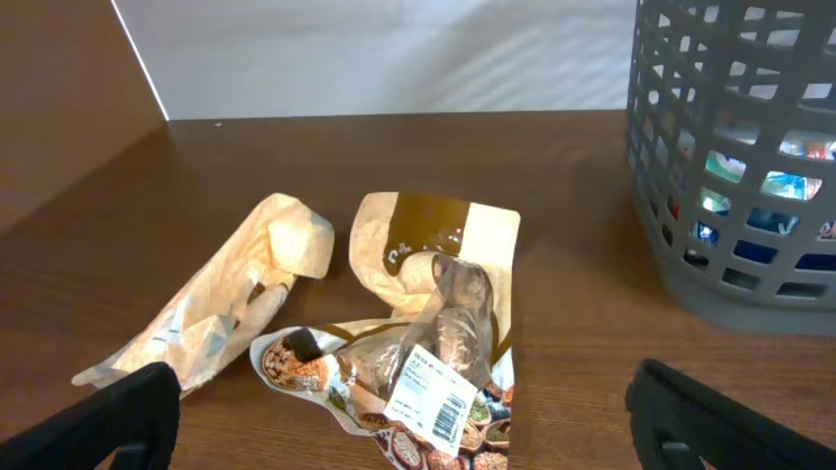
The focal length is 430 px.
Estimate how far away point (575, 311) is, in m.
0.30
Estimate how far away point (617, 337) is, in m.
0.28
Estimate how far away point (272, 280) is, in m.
0.33
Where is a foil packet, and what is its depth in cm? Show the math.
Position in the image: (282, 252)
Endpoints: (184, 286), (243, 349)
Span in pixels = √((243 − 184)² + (349 − 286)²) = 86 px
True span ≈ 6.0 cm
Depth = focal length × true span / span in pixels = 430 × 6.0 / 86 = 30.0 cm
